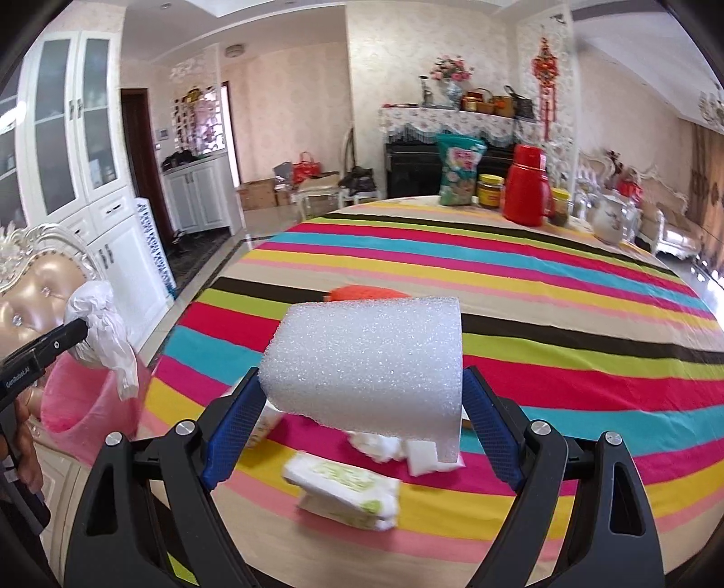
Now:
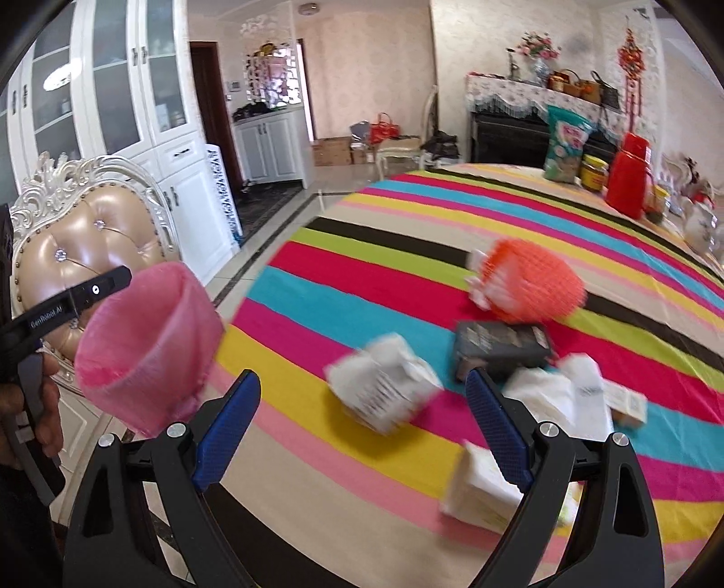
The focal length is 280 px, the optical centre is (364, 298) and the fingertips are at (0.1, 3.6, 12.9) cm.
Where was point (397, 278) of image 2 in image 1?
[271, 326]
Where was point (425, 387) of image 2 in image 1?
[268, 412]
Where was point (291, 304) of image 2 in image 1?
[192, 356]
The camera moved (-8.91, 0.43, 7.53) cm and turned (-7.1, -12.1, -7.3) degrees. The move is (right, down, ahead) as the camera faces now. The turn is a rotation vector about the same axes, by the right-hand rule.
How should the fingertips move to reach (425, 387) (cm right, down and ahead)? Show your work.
Same point in image 1: (268, 412)
Lens distortion: too large to triangulate
Depth ≈ 17.3 cm
Right of the camera ≈ 4.0 cm
Down from the camera ≈ 5.8 cm
Offset = (right, down, depth) - fingertips = (4.0, 5.8, 17.3) - (0.1, 3.6, 12.9) = (3.9, 2.2, 4.4) cm
Between the fingers? no
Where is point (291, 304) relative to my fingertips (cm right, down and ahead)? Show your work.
Same point in image 1: (192, 356)
Lens distortion: too large to triangulate
Depth ≈ 31.5 cm
Right of the camera ≈ -8.4 cm
Down from the camera ≈ 0.7 cm
Offset = (right, down, depth) - fingertips = (-8.4, 0.7, 31.5) - (0.1, 3.6, 12.9) = (-8.5, -2.9, 18.6) cm
Between the fingers? no
